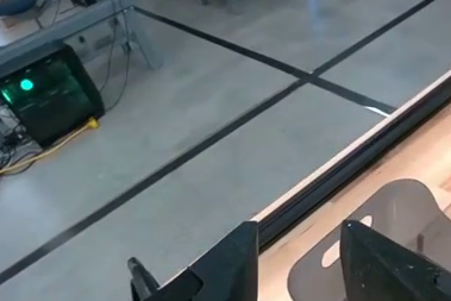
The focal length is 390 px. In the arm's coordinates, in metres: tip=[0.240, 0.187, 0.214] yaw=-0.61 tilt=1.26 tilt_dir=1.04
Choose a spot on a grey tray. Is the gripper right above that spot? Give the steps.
Grey tray: pixel (406, 207)
Spot straight below the gripper: below the picture
Offset right in the picture ≈ 0.066 m
Offset up in the picture ≈ 0.152 m
Picture right, in the arm's axes = (cos(yaw), sin(yaw)) = (cos(-0.61), sin(-0.61)) = (0.820, -0.573)
Picture up, in the arm's axes = (-sin(yaw), cos(yaw)) = (0.573, 0.820)
Move = offset right * picture right + offset up * picture up = 0.066 * (0.820, -0.573) + 0.152 * (0.573, 0.820) = (0.141, 0.087) m
Goal = tip + move = (0.240, 0.187) + (0.141, 0.087) = (0.381, 0.274) m
Distance to move = sqrt(0.141^2 + 0.087^2) = 0.166 m
Lined up (within 0.02 m)? 0.166 >= 0.02, so no
